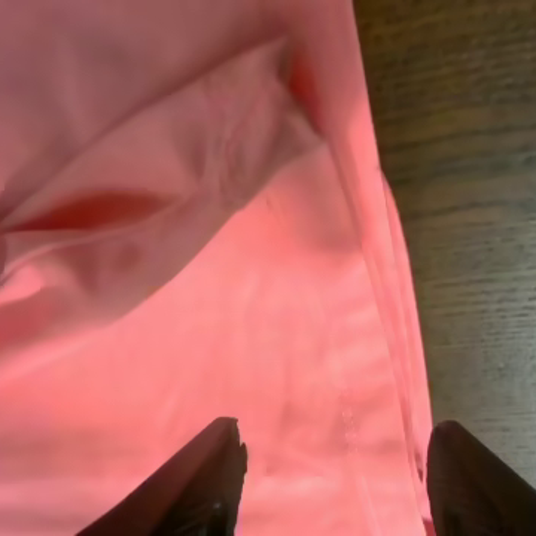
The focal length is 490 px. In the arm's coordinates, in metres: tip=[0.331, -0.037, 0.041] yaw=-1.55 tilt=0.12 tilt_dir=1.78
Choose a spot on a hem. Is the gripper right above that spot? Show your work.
Hem: at (377, 343)
Spot straight below the gripper: (355, 312)
Gap right in the picture ≈ 0.007 m
Gap up in the picture ≈ -0.011 m
Picture right, in the arm's axes = (cos(yaw), sin(yaw)) = (cos(-1.55), sin(-1.55)) = (0.021, -1.000)
Picture up, in the arm's axes = (-sin(yaw), cos(yaw)) = (1.000, 0.021)
Move = gap right · picture right + gap up · picture up = 0.007 · (0.021, -1.000) + (-0.011) · (1.000, 0.021) = (-0.011, -0.007) m
New position = tip + move = (0.331, -0.037) + (-0.011, -0.007) = (0.320, -0.044) m
Distance to move = √((-0.011)² + (-0.007)²) = 0.013 m
Lined up (within 0.02 m)? 0.013 < 0.02, so yes
